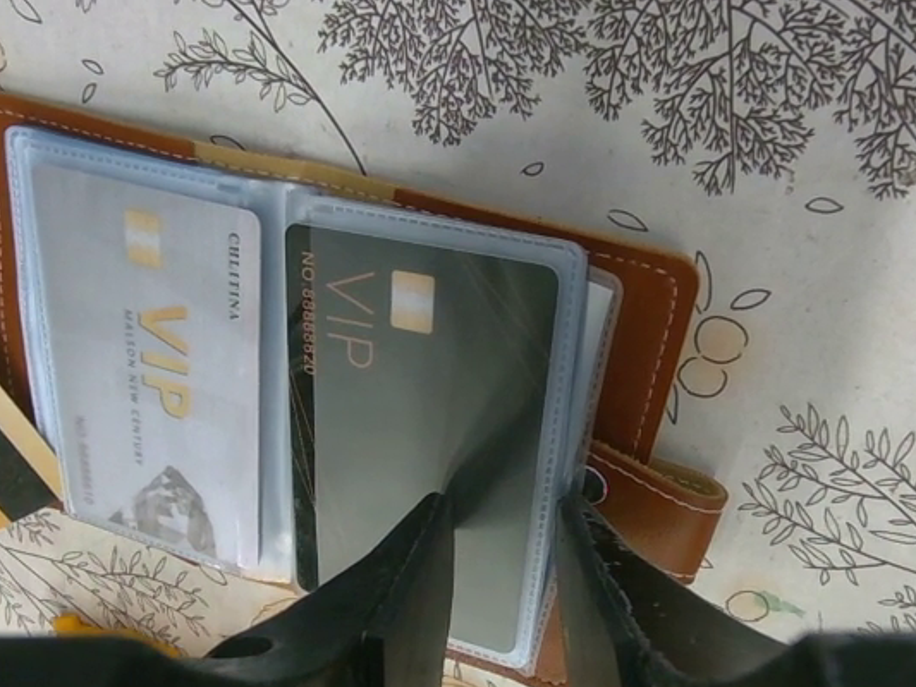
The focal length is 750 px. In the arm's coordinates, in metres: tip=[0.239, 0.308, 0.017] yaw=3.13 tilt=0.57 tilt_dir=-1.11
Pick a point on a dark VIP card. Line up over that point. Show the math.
Dark VIP card: at (421, 323)
Spot straight below the gripper: (503, 510)
Gap right in the image ~ -0.015 m
Gap up in the image ~ 0.038 m
Image right, in the arm's axes = (cos(yaw), sin(yaw)) = (cos(3.13), sin(3.13)) = (-1.000, 0.012)
Image up, in the arm's axes = (-sin(yaw), cos(yaw)) = (-0.012, -1.000)
Move = gap right * image right + gap up * image up = -0.015 * (-1.000, 0.012) + 0.038 * (-0.012, -1.000) = (0.015, -0.038) m
Goal = tip + move = (0.239, 0.308) + (0.015, -0.038) = (0.254, 0.270) m
Distance to move = sqrt(0.015**2 + (-0.038)**2) = 0.041 m
Lined up already (within 0.02 m)? 0.041 >= 0.02, so no
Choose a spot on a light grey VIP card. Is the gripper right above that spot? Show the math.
Light grey VIP card: at (143, 289)
Spot straight below the gripper: (503, 510)
Gap right in the image ~ -0.077 m
Gap up in the image ~ 0.041 m
Image right, in the arm's axes = (cos(yaw), sin(yaw)) = (cos(3.13), sin(3.13)) = (-1.000, 0.012)
Image up, in the arm's axes = (-sin(yaw), cos(yaw)) = (-0.012, -1.000)
Move = gap right * image right + gap up * image up = -0.077 * (-1.000, 0.012) + 0.041 * (-0.012, -1.000) = (0.077, -0.042) m
Goal = tip + move = (0.239, 0.308) + (0.077, -0.042) = (0.316, 0.266) m
Distance to move = sqrt(0.077**2 + (-0.042)**2) = 0.088 m
Lined up (within 0.02 m)? 0.088 >= 0.02, so no
